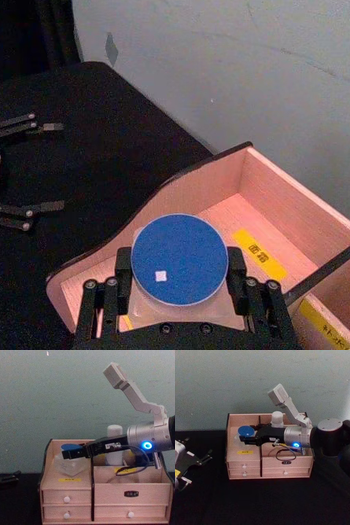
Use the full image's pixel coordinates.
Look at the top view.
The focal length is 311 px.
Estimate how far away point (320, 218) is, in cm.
21.3
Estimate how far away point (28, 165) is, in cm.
45.7
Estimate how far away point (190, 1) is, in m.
0.391
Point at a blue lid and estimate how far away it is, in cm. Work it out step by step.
Pixel: (180, 259)
Endpoints: (130, 260), (228, 260)
Size in pixels = 228 - 130 = 98 px
True size: about 4.6 cm
Distance from the camera = focal length * true size / size in pixels = 311 * 4.6 / 98 = 14.6 cm
